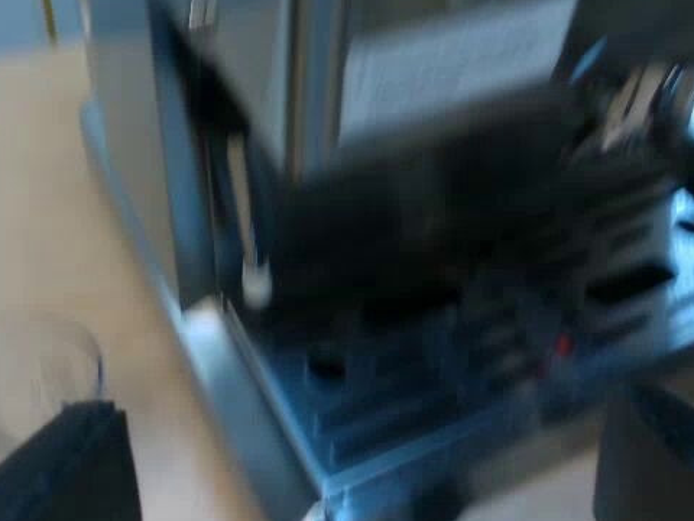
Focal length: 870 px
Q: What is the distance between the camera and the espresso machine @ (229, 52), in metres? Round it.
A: 0.25 metres
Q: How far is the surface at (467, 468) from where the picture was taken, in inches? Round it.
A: 15 inches
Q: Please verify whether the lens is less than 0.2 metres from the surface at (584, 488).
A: Nope
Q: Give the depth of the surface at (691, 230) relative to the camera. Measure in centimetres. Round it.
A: 48 centimetres
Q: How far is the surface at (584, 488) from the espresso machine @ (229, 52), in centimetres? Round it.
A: 29 centimetres
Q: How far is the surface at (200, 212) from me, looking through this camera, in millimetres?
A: 385 millimetres
